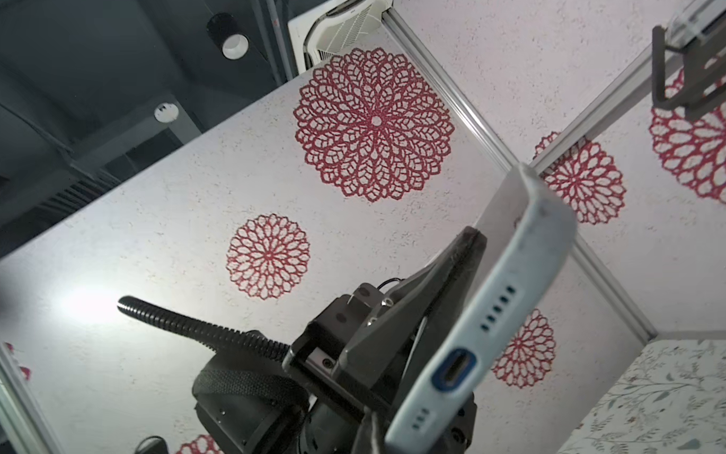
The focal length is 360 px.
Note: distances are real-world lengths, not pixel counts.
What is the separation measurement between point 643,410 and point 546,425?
8.05 inches

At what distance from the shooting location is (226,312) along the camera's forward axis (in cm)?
74.3

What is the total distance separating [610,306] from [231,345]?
83.5 cm

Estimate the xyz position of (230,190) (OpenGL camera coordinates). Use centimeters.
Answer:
(-27.9, 7.2, -81.5)

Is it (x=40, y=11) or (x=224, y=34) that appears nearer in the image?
(x=224, y=34)

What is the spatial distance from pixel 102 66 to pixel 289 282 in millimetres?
2881

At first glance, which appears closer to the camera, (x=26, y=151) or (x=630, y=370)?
(x=630, y=370)

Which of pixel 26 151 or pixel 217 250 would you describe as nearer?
pixel 217 250

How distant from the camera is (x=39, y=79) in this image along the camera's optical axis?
262.4cm

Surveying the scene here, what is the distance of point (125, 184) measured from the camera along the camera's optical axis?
0.817 m

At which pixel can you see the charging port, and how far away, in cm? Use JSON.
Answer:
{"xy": [451, 367], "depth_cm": 7.3}

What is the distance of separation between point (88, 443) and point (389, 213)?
0.684 m

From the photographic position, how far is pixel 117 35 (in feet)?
8.954

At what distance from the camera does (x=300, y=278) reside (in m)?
0.764

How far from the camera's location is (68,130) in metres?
2.709

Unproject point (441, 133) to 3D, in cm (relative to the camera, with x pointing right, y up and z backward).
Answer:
(19.7, 21.3, -86.1)

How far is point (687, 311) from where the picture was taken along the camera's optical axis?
606 mm

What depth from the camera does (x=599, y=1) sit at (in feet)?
1.575
